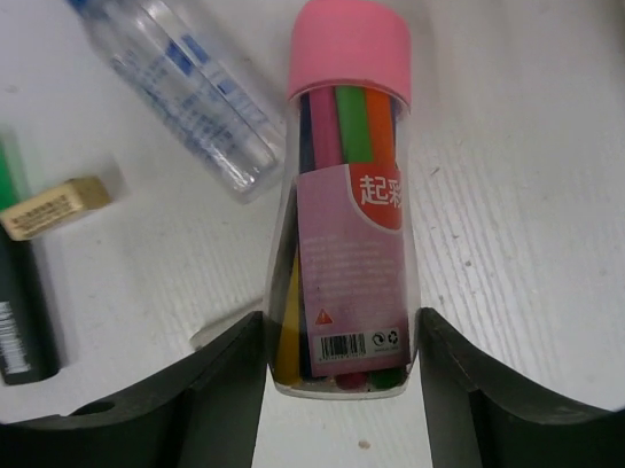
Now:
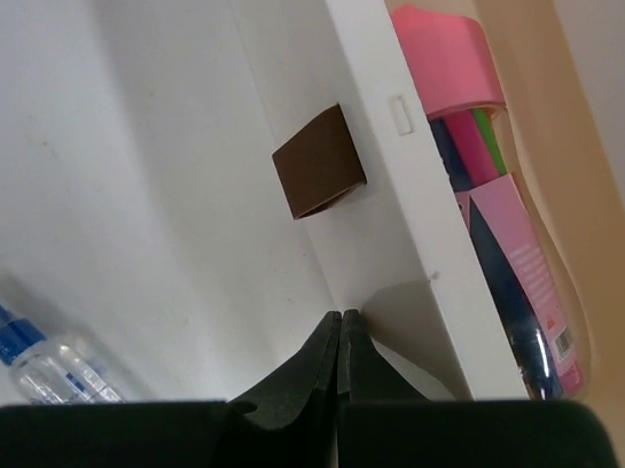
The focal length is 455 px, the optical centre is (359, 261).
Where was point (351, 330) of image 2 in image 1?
on the gripper
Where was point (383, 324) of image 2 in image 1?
moved
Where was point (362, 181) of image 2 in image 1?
out of view
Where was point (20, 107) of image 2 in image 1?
out of view
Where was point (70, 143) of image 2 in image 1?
out of view
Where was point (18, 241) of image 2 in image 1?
out of view
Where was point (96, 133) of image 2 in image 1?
out of view
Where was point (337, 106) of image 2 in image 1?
out of view
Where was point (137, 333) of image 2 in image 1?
[258, 0]
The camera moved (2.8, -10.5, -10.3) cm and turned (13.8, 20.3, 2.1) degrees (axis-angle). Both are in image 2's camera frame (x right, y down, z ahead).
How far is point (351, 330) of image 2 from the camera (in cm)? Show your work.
In image 1: it moves with the camera, so can't triangulate
Depth ≈ 12.0 cm
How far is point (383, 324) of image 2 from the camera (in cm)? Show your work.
In image 1: it moved, so can't triangulate
Depth ≈ 12.3 cm
